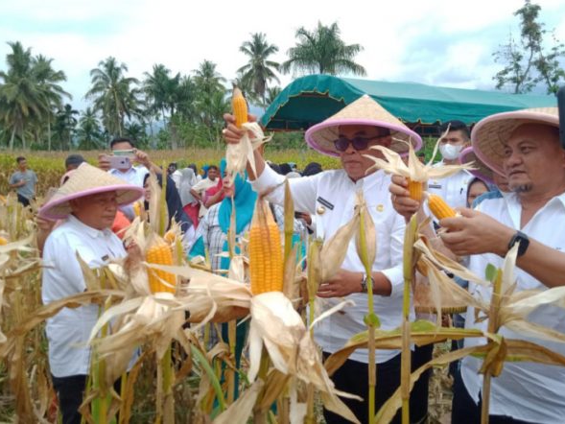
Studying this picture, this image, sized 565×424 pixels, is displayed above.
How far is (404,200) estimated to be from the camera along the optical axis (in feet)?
4.26

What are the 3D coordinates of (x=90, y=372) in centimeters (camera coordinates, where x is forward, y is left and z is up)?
(128, 49, -41)

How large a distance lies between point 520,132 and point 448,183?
2.35 meters

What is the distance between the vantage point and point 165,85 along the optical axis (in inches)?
2270

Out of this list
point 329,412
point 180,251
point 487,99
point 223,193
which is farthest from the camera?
point 487,99

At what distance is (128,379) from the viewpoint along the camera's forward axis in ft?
4.33

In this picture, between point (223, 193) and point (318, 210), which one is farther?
point (223, 193)

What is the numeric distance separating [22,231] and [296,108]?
477 cm

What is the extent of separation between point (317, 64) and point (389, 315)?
3631 centimetres

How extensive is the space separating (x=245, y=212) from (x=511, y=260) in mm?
2072

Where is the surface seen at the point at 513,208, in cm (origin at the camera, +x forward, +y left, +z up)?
(153, -70, 1)

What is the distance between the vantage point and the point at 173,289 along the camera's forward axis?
1.06m

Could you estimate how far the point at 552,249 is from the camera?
1.20 metres

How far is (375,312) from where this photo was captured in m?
1.90

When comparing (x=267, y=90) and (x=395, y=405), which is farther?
(x=267, y=90)

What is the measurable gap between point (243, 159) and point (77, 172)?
92 centimetres

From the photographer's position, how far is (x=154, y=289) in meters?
1.05

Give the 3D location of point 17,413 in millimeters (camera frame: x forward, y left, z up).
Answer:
(1468, 771, -588)

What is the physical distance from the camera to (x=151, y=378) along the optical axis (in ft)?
8.32

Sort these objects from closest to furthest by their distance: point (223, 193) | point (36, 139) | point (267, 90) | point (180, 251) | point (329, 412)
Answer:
point (180, 251), point (329, 412), point (223, 193), point (267, 90), point (36, 139)

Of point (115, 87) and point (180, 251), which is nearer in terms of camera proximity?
point (180, 251)

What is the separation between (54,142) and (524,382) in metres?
68.9

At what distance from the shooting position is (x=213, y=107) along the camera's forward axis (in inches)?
1331
